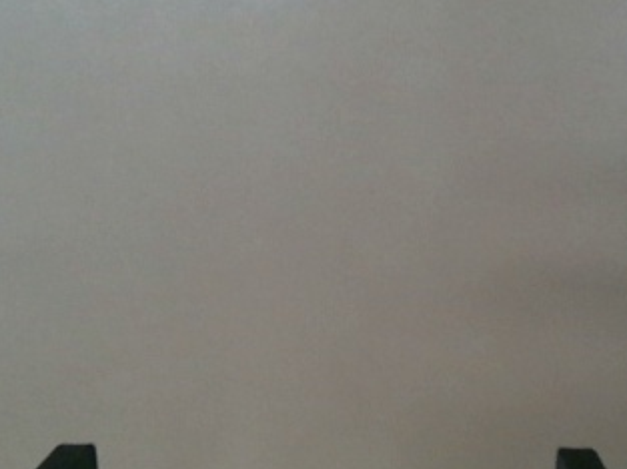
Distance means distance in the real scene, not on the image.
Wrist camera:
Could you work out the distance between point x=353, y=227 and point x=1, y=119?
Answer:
~294 mm
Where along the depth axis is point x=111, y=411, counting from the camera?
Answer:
~687 mm
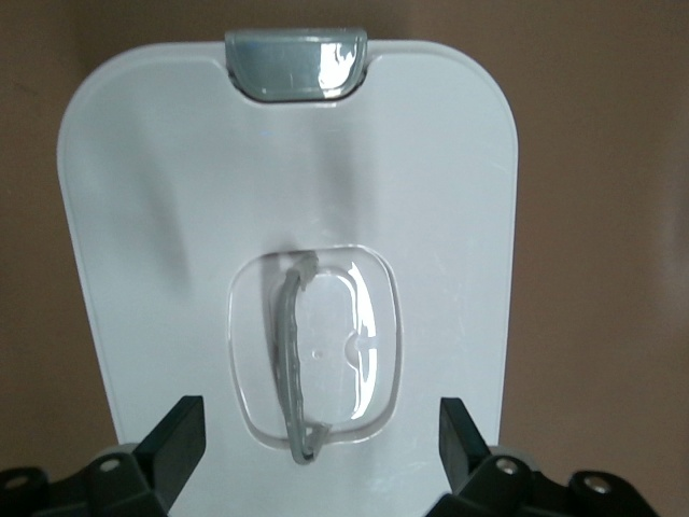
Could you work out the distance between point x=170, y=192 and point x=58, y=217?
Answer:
~202 mm
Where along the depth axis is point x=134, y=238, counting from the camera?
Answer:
~205 mm
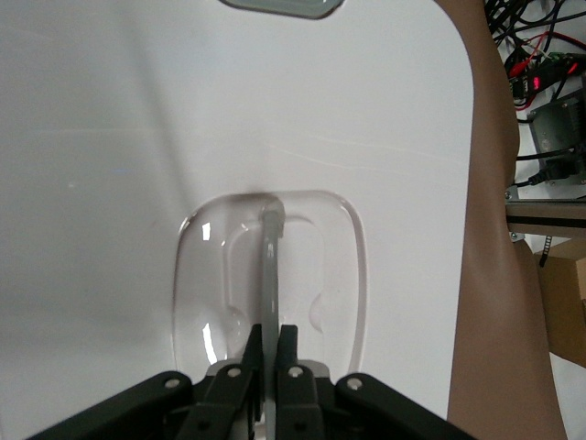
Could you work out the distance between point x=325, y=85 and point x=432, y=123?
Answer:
~58 mm
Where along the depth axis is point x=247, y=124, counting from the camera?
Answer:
~150 mm
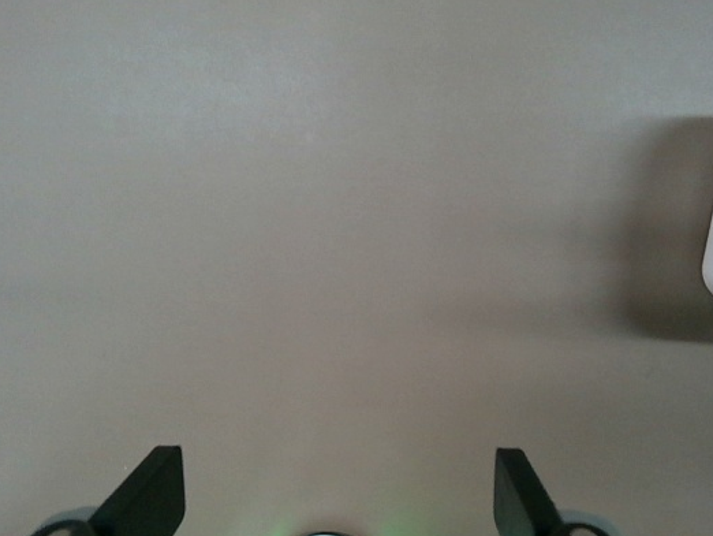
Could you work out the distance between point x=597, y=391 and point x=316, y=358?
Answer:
~353 mm
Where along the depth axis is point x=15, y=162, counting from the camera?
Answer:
~638 mm
